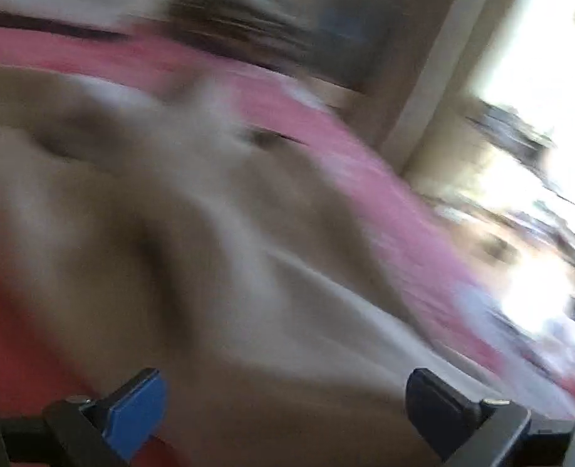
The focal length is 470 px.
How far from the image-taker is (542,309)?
2.01 metres

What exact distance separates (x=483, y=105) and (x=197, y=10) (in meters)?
1.64

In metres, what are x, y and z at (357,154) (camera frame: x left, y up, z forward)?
(-0.110, 0.126, 0.731)

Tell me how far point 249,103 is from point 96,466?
2.273 feet

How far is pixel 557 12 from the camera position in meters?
1.74

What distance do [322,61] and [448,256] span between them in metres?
1.44

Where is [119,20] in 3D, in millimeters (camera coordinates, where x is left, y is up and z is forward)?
(288, 377, 720)

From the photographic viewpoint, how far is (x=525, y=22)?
171.7cm

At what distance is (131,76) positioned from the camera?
628mm

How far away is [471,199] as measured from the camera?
2422 mm

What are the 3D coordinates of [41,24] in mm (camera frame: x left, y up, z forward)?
(389, 342, 621)

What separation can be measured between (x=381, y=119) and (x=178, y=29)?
1208 mm

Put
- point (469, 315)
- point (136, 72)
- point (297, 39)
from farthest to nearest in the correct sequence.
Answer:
1. point (297, 39)
2. point (136, 72)
3. point (469, 315)

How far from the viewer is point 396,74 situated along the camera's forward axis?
1.79 m

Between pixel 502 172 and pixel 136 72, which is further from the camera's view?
pixel 502 172

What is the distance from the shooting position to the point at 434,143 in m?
2.09

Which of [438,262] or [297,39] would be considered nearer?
[438,262]

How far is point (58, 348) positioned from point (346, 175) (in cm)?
47.4

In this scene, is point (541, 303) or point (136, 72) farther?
point (541, 303)

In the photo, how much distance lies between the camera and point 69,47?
628 millimetres

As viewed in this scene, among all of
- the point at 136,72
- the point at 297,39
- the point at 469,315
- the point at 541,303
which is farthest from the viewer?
the point at 541,303

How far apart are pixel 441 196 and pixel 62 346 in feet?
7.70

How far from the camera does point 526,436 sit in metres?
0.08
